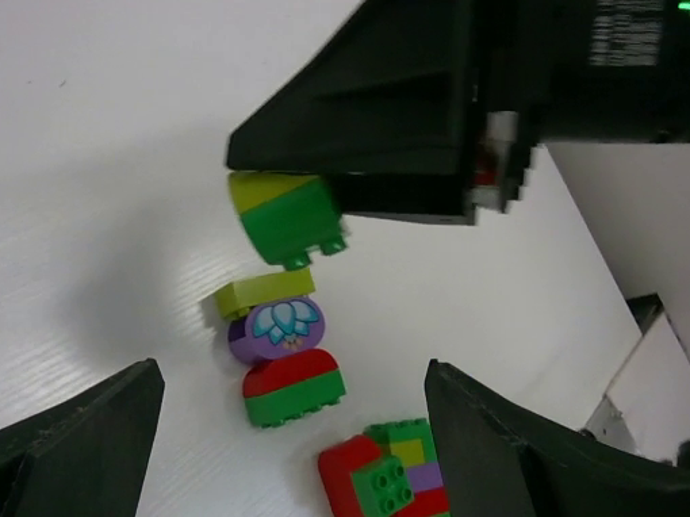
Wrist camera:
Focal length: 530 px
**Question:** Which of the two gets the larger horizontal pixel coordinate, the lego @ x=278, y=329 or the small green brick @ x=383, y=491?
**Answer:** the small green brick

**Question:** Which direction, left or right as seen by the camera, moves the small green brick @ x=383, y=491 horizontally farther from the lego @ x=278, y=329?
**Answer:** right

